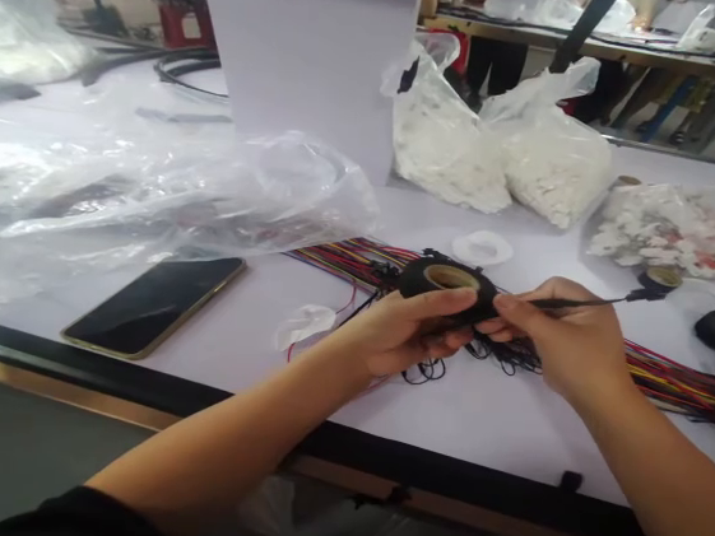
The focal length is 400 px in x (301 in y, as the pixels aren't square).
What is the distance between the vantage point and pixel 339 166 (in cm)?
50.3

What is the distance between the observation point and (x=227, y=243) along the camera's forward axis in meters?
0.455

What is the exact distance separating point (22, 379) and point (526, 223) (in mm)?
587

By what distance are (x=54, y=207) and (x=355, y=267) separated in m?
0.314

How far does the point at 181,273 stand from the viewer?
0.428 meters

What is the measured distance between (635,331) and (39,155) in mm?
704

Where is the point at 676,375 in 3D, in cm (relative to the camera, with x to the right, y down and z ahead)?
(29.8, 13.2, 34.1)

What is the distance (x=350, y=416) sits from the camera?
0.302 meters

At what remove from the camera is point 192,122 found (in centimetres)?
63.1

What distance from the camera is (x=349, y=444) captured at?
0.294 metres

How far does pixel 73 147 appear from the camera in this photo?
51.0cm

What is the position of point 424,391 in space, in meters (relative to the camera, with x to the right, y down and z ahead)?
(0.057, 0.137, 0.323)

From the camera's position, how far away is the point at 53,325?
1.170ft

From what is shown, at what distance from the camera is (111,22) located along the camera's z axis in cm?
297.1

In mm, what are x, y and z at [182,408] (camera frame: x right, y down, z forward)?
(-141, 151, 328)

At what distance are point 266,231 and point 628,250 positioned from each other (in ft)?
1.420

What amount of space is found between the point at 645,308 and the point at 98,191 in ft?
2.105
